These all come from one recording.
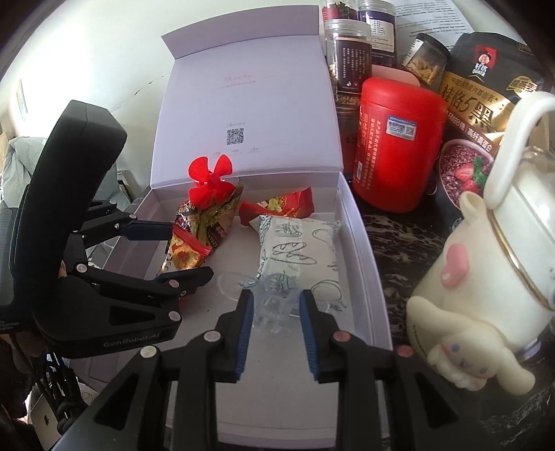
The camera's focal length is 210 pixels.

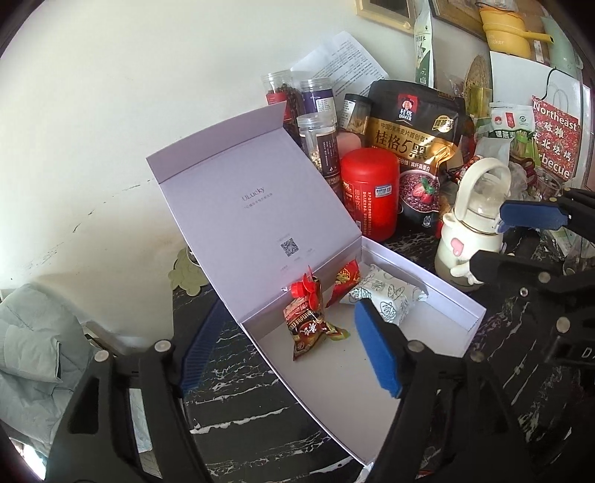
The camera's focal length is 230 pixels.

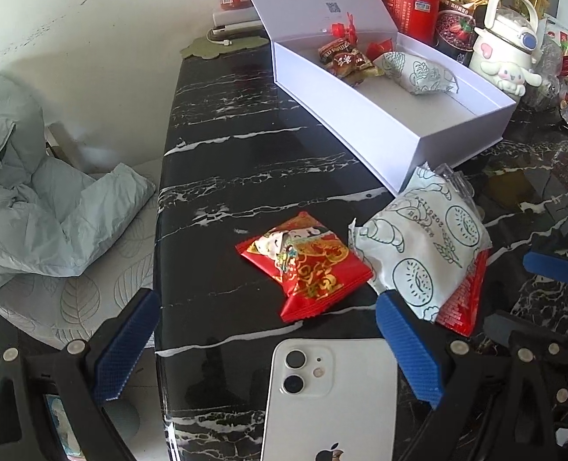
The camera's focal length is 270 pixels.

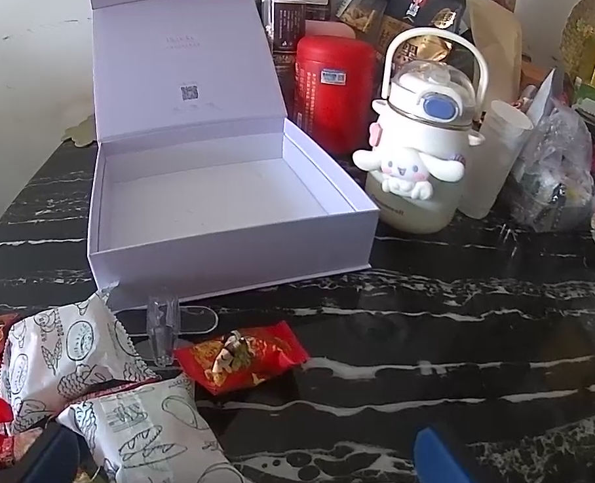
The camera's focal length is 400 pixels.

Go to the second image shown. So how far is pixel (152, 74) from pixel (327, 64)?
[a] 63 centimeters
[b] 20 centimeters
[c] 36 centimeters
c

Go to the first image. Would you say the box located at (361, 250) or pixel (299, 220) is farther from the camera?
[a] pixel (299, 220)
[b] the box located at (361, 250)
a

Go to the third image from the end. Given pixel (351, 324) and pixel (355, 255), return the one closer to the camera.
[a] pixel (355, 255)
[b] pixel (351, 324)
b

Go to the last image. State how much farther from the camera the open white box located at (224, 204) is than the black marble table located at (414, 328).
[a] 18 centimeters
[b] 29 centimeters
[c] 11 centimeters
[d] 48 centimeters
c

